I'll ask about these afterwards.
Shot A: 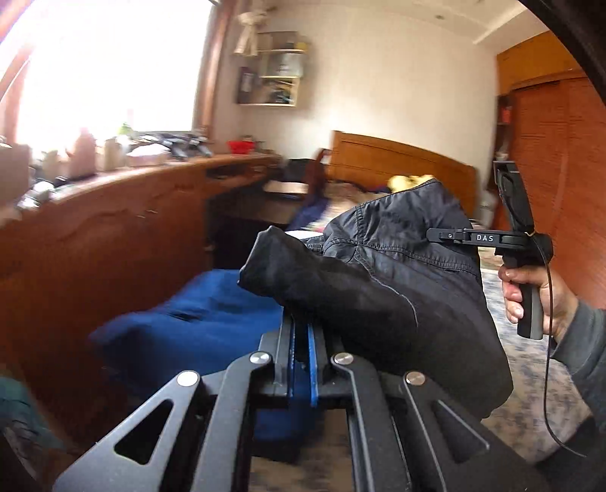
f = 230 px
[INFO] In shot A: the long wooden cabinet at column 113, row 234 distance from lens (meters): 0.5
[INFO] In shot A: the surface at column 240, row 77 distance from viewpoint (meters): 1.5
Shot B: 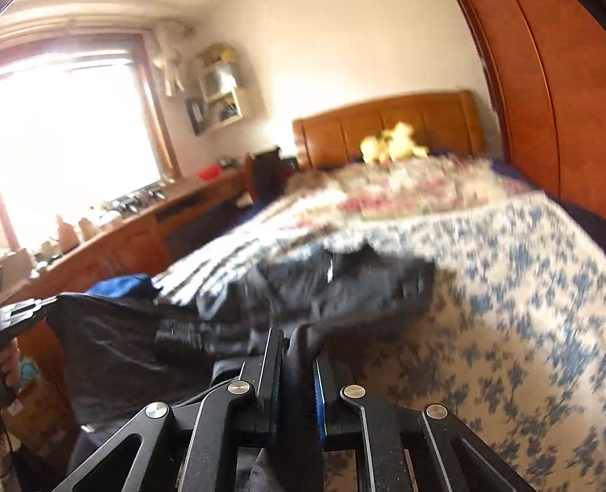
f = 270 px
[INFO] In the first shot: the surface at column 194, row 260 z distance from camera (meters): 1.0
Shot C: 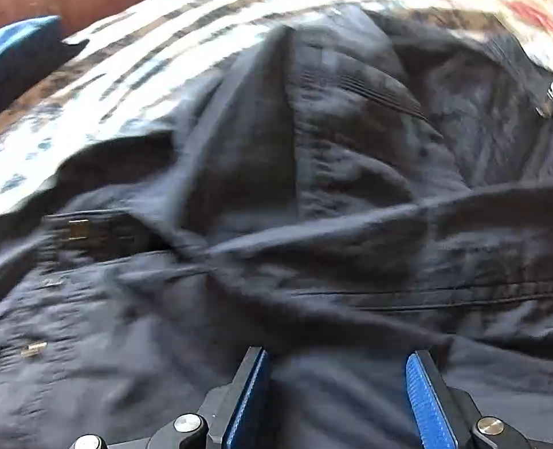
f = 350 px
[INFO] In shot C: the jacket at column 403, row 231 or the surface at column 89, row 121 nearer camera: jacket at column 403, row 231
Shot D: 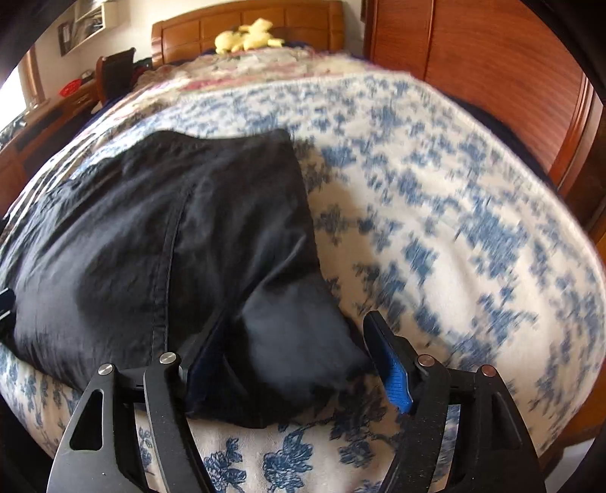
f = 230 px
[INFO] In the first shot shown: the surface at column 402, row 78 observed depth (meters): 1.5
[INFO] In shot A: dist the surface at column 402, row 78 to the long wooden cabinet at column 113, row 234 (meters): 2.3
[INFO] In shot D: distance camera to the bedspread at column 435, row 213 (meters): 0.2
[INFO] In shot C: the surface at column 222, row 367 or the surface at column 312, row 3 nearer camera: surface at column 222, row 367
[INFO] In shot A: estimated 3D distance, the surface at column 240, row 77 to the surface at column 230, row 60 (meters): 0.2
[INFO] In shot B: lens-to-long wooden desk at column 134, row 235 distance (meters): 1.3
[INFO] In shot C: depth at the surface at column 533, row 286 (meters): 0.1
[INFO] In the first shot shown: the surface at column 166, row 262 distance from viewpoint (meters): 0.8
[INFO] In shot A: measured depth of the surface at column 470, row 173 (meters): 1.7
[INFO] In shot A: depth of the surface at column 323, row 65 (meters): 1.6
